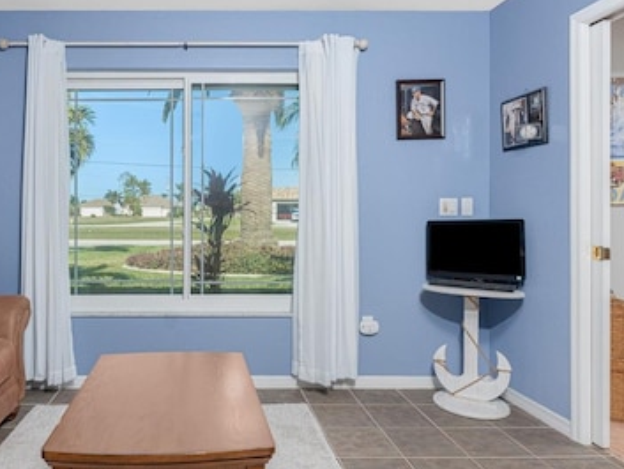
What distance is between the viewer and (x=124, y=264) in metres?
3.42

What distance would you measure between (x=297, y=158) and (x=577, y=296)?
1883mm

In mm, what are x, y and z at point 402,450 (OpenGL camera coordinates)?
(444, -1097, -2483)

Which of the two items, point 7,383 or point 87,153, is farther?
point 87,153

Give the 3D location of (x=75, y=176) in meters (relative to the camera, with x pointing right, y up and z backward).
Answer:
(-1.72, 0.42, -3.27)

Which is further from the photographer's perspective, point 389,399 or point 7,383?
point 389,399

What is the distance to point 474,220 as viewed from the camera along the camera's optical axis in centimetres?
323

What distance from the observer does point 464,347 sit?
11.2ft

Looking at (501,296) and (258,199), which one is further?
(258,199)

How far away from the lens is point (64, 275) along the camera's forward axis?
306 centimetres

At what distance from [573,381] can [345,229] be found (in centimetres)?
154

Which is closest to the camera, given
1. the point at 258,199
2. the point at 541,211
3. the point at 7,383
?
the point at 7,383

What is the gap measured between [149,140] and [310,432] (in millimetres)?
2252

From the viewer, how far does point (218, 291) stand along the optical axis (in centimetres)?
347

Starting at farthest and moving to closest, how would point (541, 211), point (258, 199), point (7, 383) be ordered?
point (258, 199), point (541, 211), point (7, 383)

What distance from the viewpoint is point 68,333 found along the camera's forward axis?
3.07 m

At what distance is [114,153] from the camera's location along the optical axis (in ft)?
10.9

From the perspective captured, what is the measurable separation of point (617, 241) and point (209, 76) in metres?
3.13

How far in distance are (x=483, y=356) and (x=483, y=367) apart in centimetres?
16

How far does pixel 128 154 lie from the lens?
11.0ft

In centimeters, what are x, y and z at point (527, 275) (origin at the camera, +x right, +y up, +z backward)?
(130, -25, -303)

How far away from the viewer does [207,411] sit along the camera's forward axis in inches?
61.6

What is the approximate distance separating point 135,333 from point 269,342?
94 centimetres
